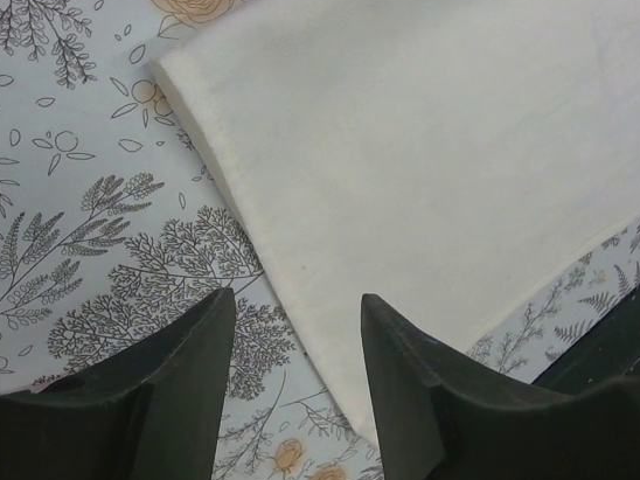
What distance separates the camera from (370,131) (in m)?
0.24

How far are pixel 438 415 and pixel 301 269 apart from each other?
0.558 feet

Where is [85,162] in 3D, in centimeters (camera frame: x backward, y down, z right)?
(-18.2, -3.1, -9.5)

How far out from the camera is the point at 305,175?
0.23 meters

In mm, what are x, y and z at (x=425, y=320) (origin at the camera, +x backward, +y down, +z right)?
(-285, 50, 65)

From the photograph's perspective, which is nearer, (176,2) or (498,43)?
(176,2)

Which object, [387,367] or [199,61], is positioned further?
[199,61]

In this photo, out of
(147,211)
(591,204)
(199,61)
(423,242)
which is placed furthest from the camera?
(591,204)

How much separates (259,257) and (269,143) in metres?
0.05

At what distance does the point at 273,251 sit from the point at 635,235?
30.4cm

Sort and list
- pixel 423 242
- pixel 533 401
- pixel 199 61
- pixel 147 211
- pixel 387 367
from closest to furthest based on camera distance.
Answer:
pixel 533 401, pixel 387 367, pixel 199 61, pixel 147 211, pixel 423 242

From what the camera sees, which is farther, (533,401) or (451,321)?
(451,321)

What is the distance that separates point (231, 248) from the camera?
21.8 centimetres

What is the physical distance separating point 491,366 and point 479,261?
8.4 cm

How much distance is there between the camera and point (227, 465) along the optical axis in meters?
0.25

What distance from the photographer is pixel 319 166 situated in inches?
8.98

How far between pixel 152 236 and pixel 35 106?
0.221 feet

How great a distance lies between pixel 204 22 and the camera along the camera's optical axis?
0.625 ft

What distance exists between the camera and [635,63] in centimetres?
31.4

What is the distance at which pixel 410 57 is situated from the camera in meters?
0.24

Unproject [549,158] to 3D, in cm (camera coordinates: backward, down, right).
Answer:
(-29.8, -5.2, 14.6)

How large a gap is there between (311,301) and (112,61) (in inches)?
5.67

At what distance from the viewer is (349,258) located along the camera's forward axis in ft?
0.82
